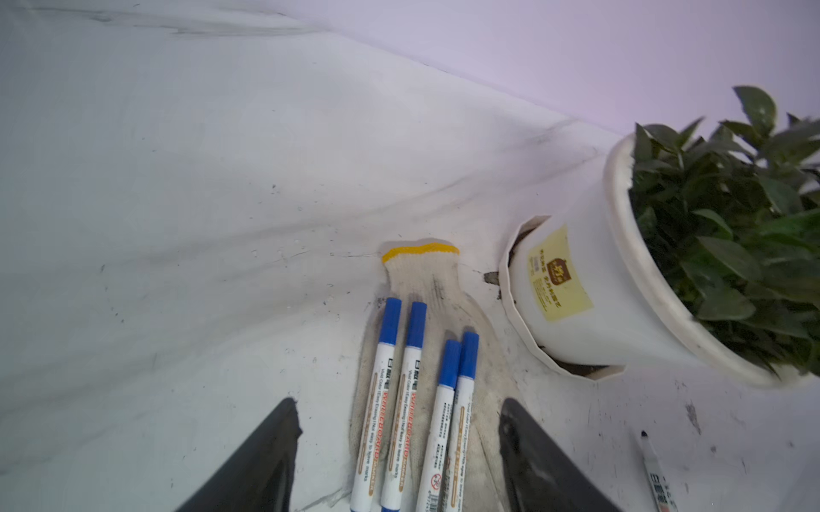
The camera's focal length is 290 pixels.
Q: If the robot picked up the white marker pen at (382, 363), which way would it have to carry it in the image to reach the potted plant at (684, 185), down or up?
A: up
Q: gripper left or right of the potted plant at (684, 185)?
A: left
Q: The potted plant at (684, 185) doesn't move. Which way, right or left, does the white marker pen at (382, 363) need to travel in the image to reach it?
A: right
Q: As seen in the frame, on which horizontal side of the plant pot at (599, 308) are the fingertips?
A: left
